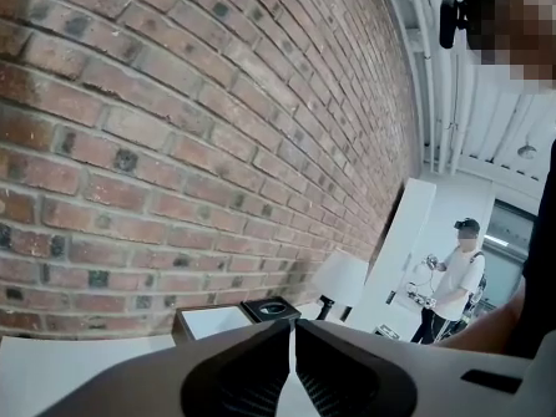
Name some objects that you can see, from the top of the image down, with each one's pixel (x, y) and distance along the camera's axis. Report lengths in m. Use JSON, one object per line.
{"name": "white table lamp", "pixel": [340, 279], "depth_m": 0.659}
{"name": "black square box", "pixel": [272, 309], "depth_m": 0.624}

